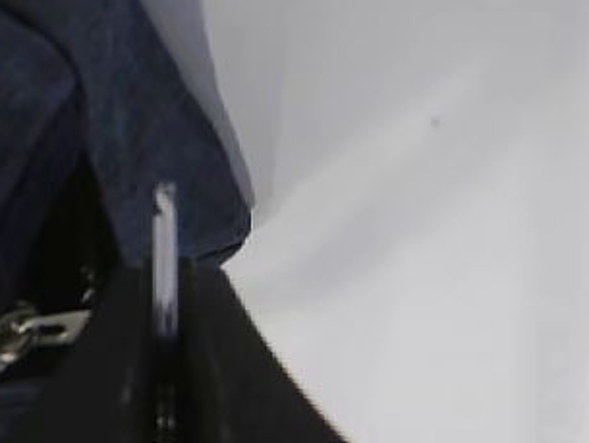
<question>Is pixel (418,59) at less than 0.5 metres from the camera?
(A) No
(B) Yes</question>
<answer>B</answer>
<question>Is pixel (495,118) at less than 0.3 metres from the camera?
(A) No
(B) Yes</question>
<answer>B</answer>
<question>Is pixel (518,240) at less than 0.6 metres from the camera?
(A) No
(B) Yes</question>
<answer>B</answer>
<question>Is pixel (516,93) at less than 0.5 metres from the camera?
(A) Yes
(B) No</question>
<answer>A</answer>
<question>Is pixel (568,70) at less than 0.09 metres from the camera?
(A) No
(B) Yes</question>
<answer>A</answer>
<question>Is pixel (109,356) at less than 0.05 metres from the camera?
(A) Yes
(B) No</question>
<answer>B</answer>
